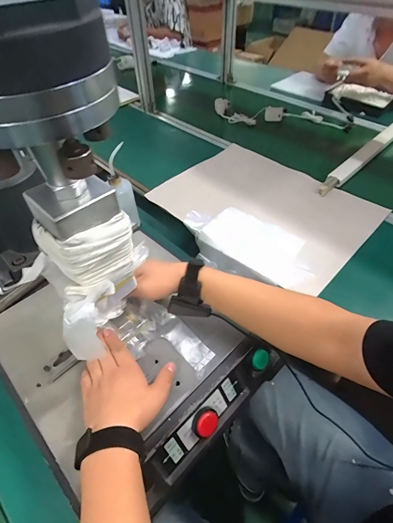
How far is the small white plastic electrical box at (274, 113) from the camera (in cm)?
110.6
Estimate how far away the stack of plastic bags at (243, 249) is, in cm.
66.7
